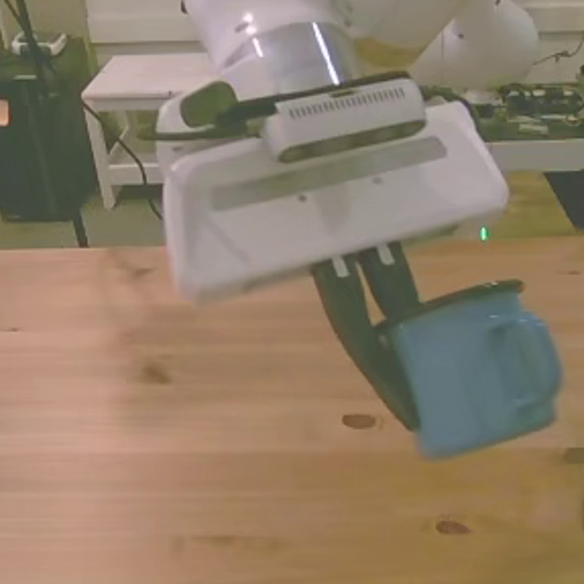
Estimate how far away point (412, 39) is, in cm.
50.9
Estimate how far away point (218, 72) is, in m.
0.467
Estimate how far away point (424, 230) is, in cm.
48.4
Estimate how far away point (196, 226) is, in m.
0.424
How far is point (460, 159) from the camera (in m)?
0.471
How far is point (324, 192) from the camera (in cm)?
44.7
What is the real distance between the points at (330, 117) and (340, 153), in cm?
2.3
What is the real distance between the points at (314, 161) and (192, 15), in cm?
12.3
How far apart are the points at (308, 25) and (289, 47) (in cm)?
2.2
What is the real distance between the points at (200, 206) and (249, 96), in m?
0.066
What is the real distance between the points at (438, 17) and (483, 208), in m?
0.125
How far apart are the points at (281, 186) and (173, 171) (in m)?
0.060
